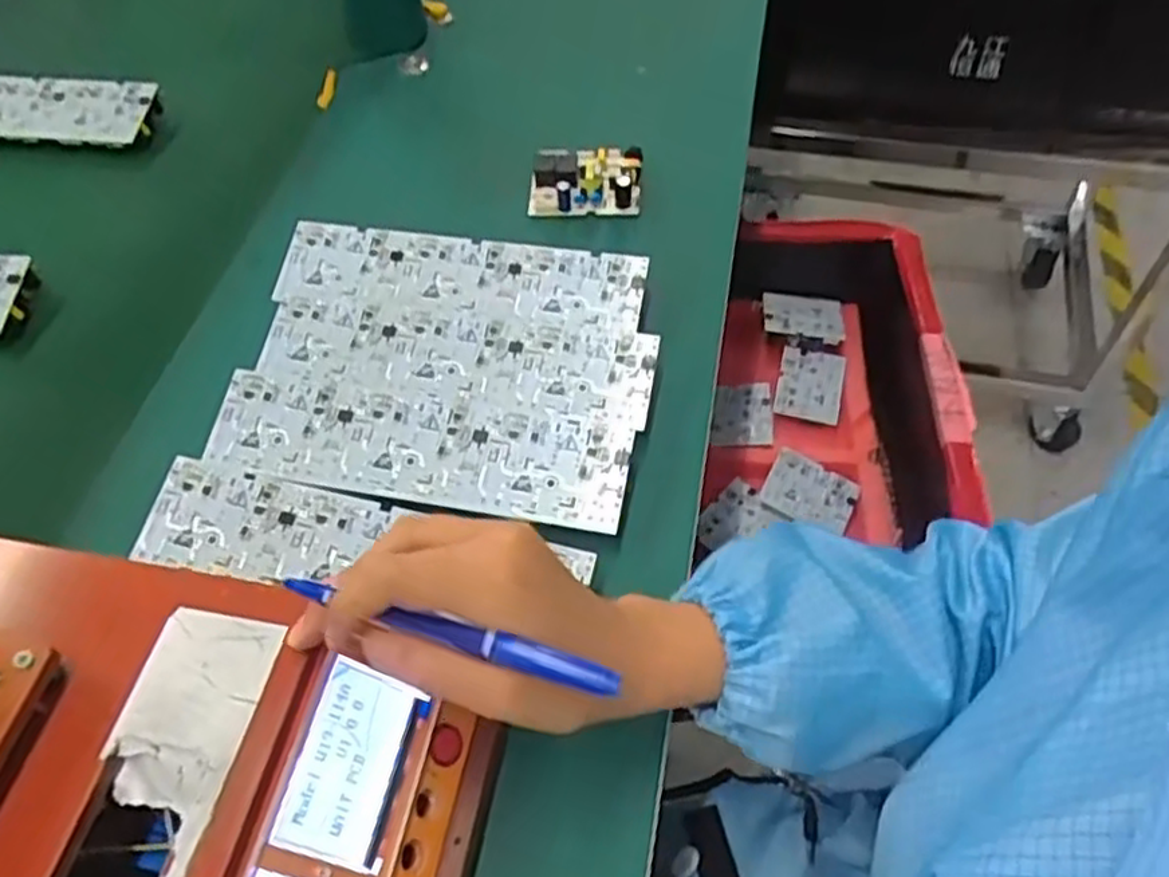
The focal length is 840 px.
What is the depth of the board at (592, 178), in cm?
61.0
